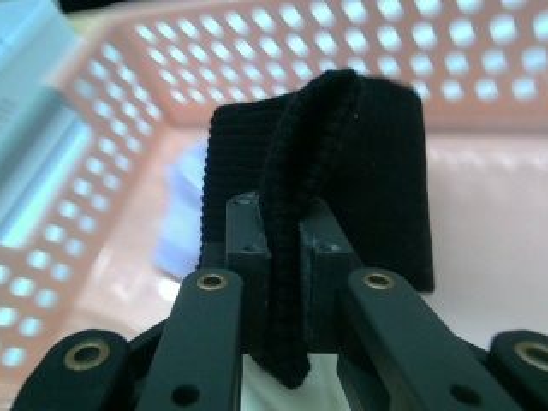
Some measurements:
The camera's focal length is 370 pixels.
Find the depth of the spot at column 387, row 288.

Around 3 inches

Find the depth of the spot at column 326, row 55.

Around 8 inches

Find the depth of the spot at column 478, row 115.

Around 8 inches

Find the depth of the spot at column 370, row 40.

Around 7 inches

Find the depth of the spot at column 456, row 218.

Around 7 inches

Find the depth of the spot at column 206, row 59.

Around 9 inches

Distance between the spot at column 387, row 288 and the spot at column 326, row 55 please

Around 6 inches

